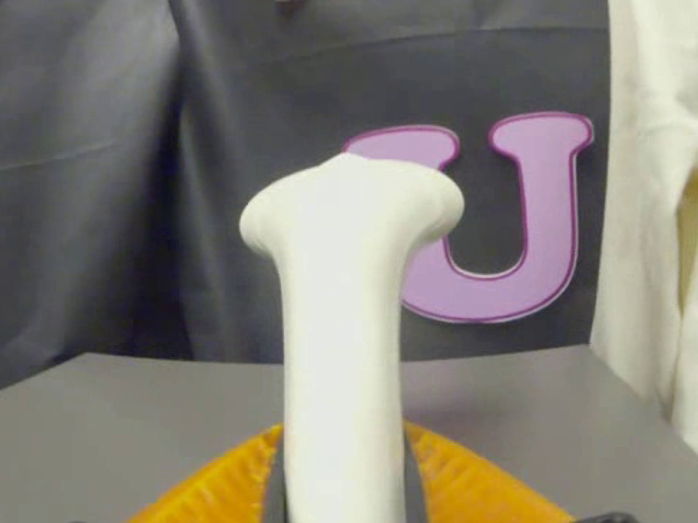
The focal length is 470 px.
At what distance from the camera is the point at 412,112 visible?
55.7 cm

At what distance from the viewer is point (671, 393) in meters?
0.228

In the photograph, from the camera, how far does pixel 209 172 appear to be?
1.907 feet

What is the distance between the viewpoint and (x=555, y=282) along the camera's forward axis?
0.549 meters

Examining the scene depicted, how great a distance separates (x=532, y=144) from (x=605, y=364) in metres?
0.324

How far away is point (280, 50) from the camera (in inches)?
22.71

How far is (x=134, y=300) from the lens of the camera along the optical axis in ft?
1.670

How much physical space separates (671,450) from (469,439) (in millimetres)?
123

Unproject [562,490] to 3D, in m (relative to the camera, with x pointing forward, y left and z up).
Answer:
(0.186, -0.103, -0.130)

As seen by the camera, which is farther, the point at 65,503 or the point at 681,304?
the point at 681,304

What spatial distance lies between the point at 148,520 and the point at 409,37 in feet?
2.010

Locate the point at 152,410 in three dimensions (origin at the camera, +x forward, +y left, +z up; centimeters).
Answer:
(32.9, 15.3, -13.6)

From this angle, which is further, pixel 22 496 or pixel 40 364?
pixel 40 364

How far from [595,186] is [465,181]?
0.167m

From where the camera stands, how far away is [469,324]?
0.605m

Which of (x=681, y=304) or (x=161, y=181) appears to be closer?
(x=681, y=304)

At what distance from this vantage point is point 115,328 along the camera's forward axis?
48.5 centimetres

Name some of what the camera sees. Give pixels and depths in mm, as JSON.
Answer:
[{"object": "grey tabletop", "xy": [111, 432], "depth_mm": 288}, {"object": "white garment steamer", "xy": [344, 389], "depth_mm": 123}]
